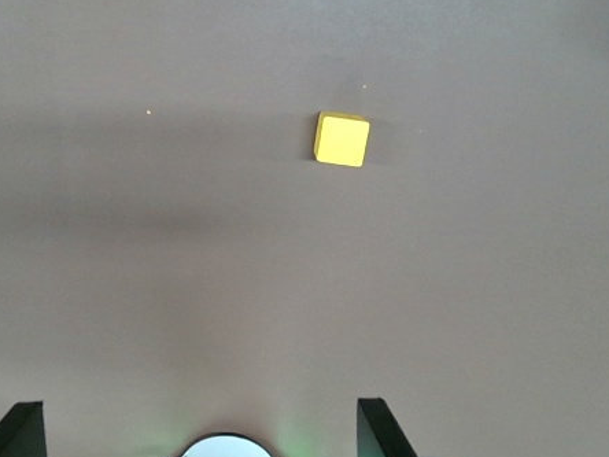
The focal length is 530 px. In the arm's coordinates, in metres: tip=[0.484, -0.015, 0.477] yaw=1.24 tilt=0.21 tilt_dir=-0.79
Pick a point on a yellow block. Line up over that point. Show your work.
Yellow block: pixel (340, 135)
Spot straight below the gripper: (260, 145)
Error right in the image ~ 0.087 m
Error up in the image ~ 0.018 m
Image right, in the arm's axes = (cos(yaw), sin(yaw)) = (cos(1.24), sin(1.24)) = (0.325, 0.946)
Image up, in the arm's axes = (-sin(yaw), cos(yaw)) = (-0.946, 0.325)
Move = error right * image right + error up * image up = 0.087 * (0.325, 0.946) + 0.018 * (-0.946, 0.325) = (0.011, 0.088) m
New position = tip + move = (0.484, -0.015) + (0.011, 0.088) = (0.495, 0.073) m
Distance to move = sqrt(0.011**2 + 0.088**2) = 0.089 m
Lined up before the move (within 0.02 m)? 0.089 >= 0.02, so no
